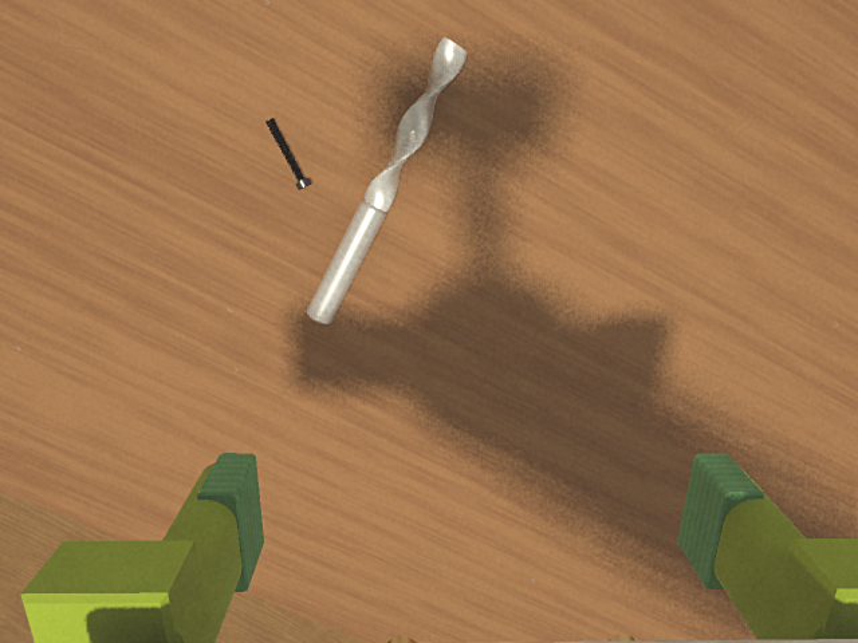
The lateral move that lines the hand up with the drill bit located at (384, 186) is 0.026 m to the left.
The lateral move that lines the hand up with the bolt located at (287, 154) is 0.065 m to the left.
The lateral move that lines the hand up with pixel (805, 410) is 0.168 m to the right.
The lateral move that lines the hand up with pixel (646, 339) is 0.090 m to the right.
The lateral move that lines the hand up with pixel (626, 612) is 0.097 m to the right.
